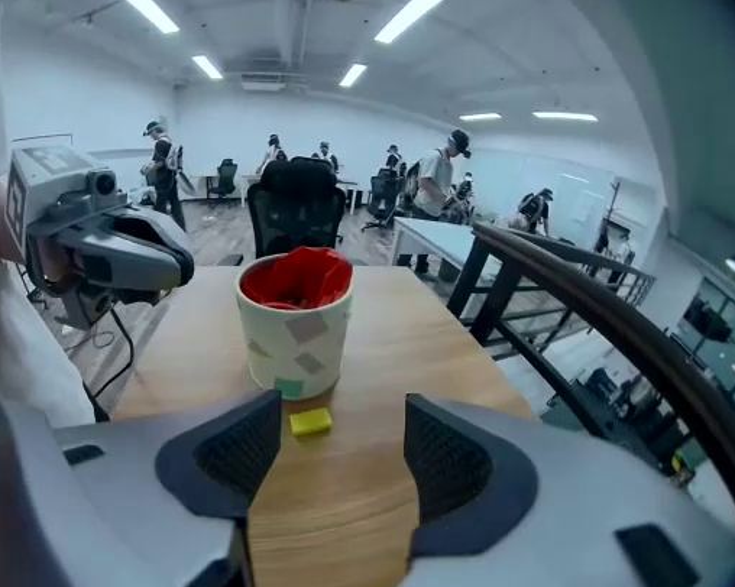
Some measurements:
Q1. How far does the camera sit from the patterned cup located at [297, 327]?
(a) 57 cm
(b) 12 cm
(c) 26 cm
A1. c

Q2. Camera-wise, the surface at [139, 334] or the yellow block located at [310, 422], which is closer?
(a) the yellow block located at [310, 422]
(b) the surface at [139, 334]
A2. a

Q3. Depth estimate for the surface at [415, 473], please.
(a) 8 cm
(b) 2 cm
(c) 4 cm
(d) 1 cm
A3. a

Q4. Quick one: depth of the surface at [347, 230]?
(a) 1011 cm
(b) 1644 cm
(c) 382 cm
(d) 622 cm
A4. c

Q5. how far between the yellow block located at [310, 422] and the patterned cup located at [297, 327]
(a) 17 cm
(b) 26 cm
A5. a

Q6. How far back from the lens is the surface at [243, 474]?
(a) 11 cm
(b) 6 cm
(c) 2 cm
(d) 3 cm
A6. b

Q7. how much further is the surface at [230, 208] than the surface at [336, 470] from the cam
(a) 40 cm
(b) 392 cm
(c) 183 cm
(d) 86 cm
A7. b

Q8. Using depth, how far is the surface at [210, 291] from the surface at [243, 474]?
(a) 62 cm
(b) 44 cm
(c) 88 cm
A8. a

